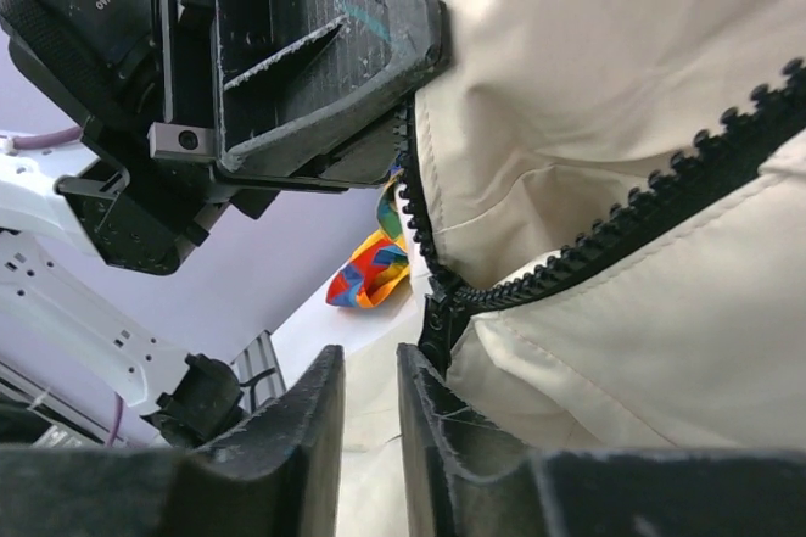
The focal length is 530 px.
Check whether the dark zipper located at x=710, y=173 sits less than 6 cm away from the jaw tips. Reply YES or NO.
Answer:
NO.
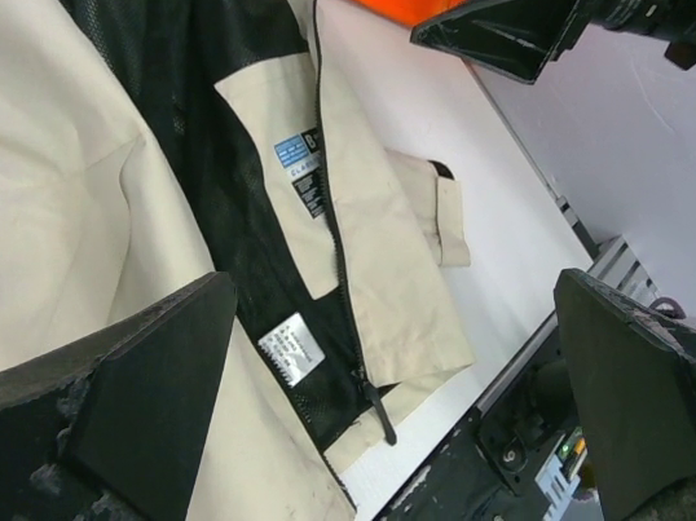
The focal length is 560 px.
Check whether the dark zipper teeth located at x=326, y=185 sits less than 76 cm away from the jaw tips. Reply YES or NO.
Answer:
YES.
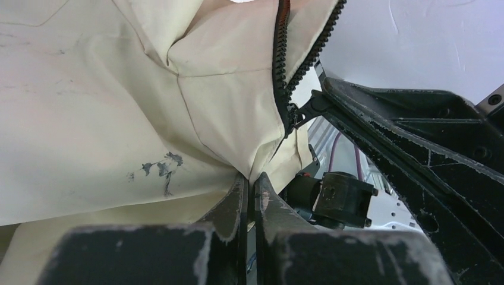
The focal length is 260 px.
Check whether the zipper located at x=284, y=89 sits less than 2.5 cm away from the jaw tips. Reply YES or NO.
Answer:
NO.
